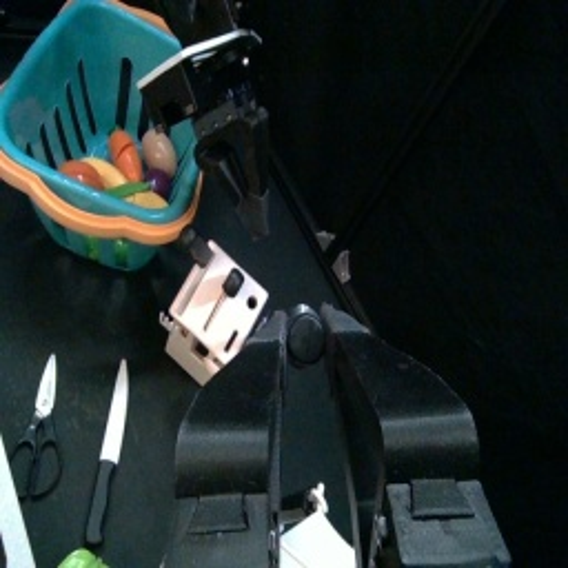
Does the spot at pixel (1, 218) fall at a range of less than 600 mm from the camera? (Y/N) Y
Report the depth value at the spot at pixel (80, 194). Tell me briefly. That's 302 mm.
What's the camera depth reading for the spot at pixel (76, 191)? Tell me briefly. 301 mm from the camera.
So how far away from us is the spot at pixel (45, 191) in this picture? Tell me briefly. Around 295 mm.
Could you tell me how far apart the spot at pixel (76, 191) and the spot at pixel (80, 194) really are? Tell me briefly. The distance is about 4 mm.
